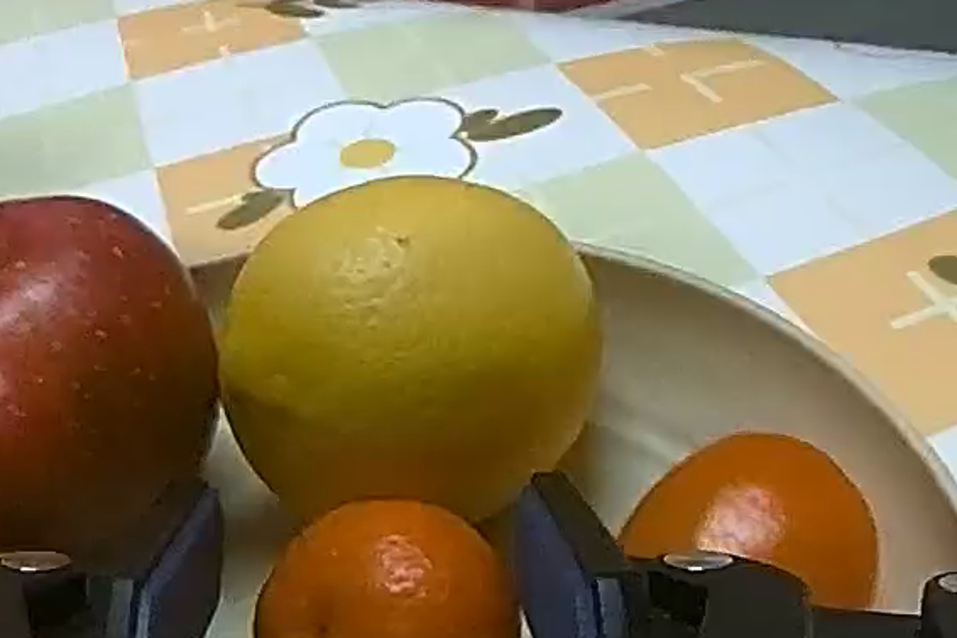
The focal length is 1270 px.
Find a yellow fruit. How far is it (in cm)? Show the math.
Location: (416, 327)
Edge pixels: (222, 342), (599, 353)
Size in pixels = √((599 − 222)² + (353 − 342)²) = 377 px
Physical size ≈ 5.5 cm
Depth = focal length × physical size / size in pixels = 1270 × 5.5 / 377 = 18.5 cm
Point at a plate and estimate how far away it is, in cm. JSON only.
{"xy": [697, 366], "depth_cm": 19.6}
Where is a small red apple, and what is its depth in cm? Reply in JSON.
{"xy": [21, 388], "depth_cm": 17.0}
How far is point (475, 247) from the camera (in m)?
0.178
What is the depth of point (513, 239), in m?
0.181
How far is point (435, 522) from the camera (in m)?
0.151
